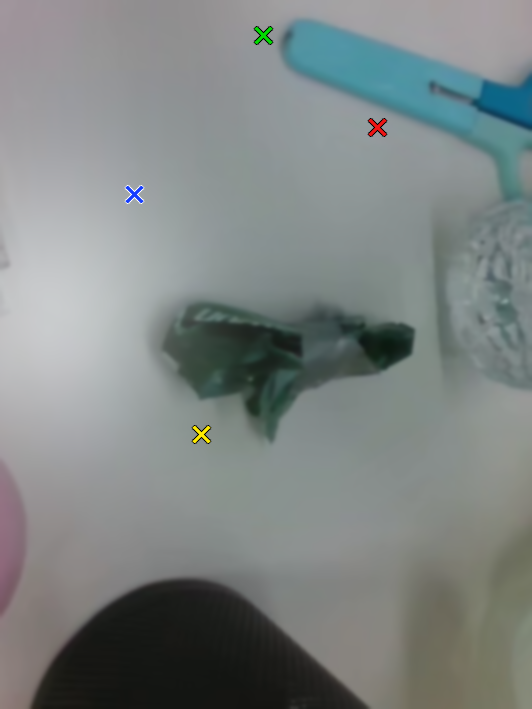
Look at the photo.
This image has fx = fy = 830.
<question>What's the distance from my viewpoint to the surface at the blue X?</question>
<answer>around 22.3 cm</answer>
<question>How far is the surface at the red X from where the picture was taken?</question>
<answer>around 25.6 cm</answer>
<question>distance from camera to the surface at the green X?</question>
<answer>around 23.4 cm</answer>
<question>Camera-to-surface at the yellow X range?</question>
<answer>around 24.3 cm</answer>
